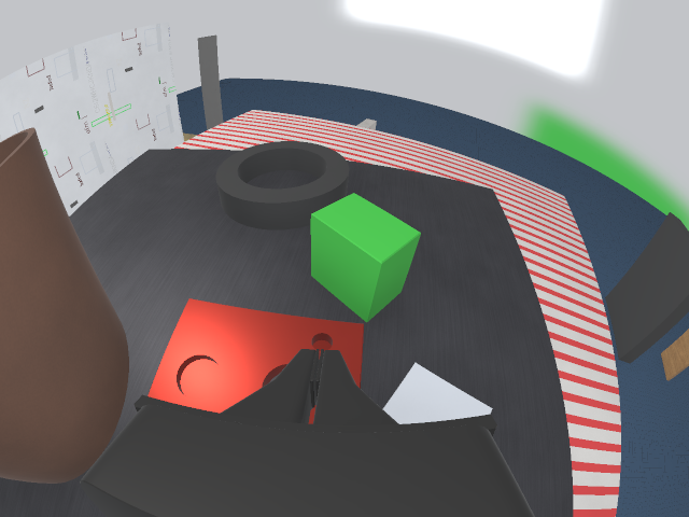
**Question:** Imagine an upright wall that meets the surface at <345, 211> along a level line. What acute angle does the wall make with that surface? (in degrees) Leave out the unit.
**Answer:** 90

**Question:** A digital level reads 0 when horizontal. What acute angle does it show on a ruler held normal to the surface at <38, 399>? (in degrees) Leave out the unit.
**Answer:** 4

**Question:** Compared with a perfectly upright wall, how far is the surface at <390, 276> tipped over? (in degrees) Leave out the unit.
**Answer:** 0

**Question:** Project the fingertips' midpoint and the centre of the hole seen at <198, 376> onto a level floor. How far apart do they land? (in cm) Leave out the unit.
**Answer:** 5.8

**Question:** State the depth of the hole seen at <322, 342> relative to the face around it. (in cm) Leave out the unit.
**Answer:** 0.7

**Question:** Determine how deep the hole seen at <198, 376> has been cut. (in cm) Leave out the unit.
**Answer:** 0.5

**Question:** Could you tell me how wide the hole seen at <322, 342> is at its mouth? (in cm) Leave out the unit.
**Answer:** 1.0

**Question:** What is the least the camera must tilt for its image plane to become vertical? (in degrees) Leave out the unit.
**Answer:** 45

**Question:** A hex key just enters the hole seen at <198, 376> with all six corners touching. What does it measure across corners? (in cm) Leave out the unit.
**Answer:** 2.3

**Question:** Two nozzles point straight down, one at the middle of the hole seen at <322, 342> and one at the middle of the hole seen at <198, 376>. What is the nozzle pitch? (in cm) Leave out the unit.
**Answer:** 6.3

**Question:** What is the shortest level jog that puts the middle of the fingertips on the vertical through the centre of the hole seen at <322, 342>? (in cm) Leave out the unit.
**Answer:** 1.6

